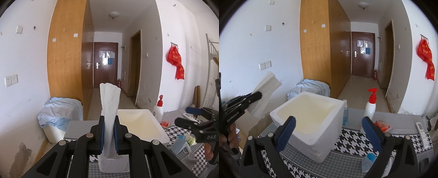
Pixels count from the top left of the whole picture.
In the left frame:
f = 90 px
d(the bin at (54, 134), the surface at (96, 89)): 2.86 m
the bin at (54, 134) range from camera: 0.90 m
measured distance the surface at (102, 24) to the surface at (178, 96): 3.15 m
